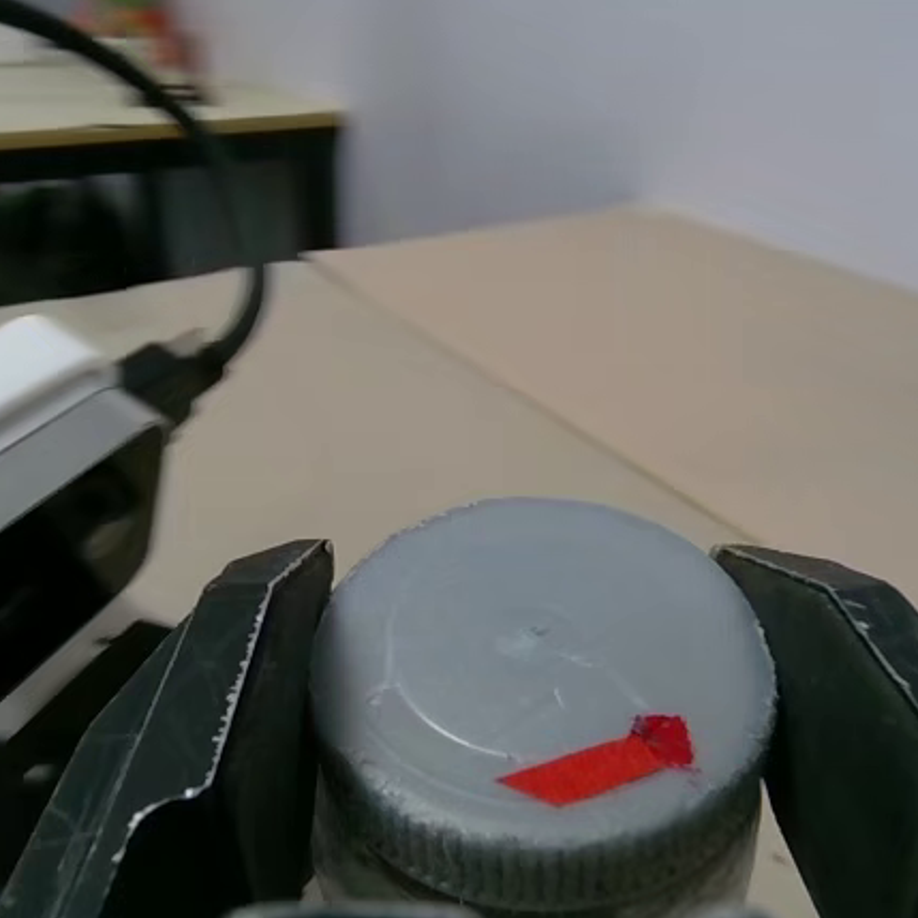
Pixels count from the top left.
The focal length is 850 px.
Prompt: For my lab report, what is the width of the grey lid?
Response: Around 0.043 metres across.

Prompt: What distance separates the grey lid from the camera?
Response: Somewhere near 0.084 metres.

